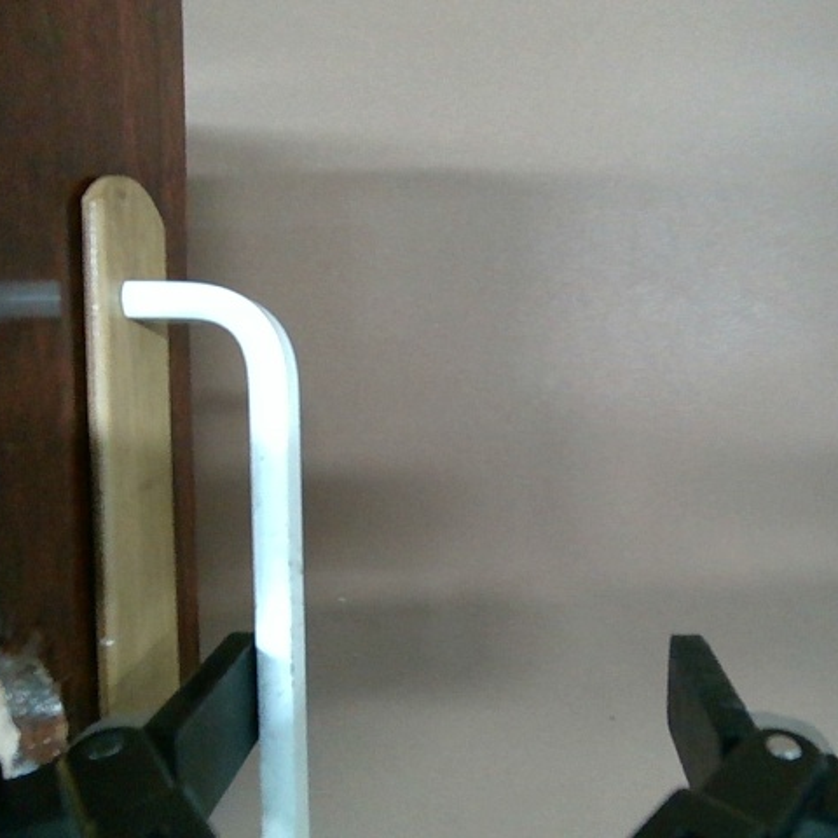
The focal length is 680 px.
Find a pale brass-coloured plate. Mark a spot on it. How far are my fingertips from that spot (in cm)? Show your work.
Where the fingertips would meet: pixel (471, 682), depth ≈ 16.4 cm
Pale brass-coloured plate: pixel (126, 350), depth ≈ 14.0 cm
Ahead = object depth − fingertip depth = 14.0 − 16.4 = -2.4 cm
Right of the fingertips ≈ -7.0 cm
Down from the fingertips ≈ -7.8 cm
Total distance = √(ahead² + right² + down²) = √((-2.4)² + (-7.0)² + (-7.8)²) = 10.8 cm
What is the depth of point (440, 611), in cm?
28.8
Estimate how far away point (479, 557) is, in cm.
28.8
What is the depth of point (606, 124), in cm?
27.9
